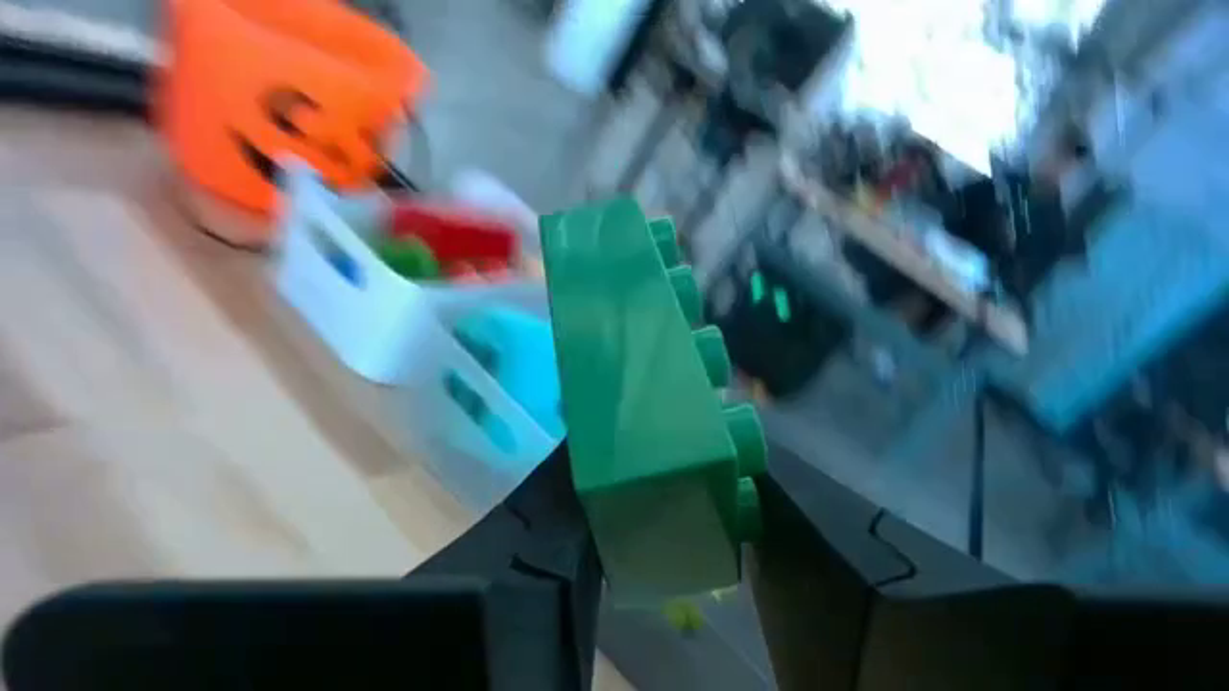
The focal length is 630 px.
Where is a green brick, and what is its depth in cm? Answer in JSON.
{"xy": [667, 448], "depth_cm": 7.6}
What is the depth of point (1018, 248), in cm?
300.9
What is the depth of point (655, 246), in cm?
11.1
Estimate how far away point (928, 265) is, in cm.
265.8
